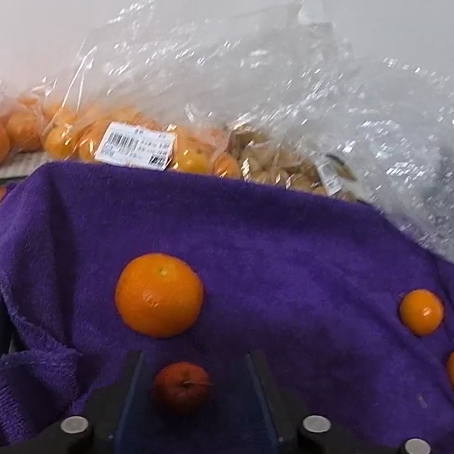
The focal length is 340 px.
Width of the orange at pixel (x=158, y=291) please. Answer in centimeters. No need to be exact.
roughly 4 cm
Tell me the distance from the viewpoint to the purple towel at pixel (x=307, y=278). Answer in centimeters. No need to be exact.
The camera is 22 cm from the purple towel at pixel (x=307, y=278).
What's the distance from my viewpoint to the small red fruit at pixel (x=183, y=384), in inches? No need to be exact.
Roughly 5 in.
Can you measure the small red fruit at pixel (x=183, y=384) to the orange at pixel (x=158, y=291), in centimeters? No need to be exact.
Approximately 4 cm.
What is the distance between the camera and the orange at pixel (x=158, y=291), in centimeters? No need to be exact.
Roughly 15 cm.
